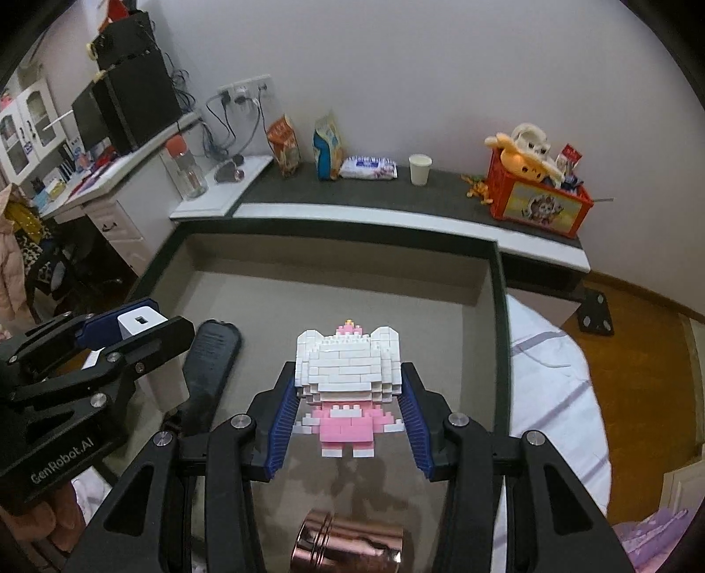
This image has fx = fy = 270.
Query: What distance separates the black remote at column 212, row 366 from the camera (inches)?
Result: 7.2 in.
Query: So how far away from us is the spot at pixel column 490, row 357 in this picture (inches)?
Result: 5.9 in.
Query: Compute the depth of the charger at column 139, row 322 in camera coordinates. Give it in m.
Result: 0.116 m.
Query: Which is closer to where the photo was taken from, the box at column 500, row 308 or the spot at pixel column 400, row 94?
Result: The box at column 500, row 308.
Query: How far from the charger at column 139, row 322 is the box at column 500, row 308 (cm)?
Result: 21.0 cm.
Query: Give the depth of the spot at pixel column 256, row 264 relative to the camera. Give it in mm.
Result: 239 mm.
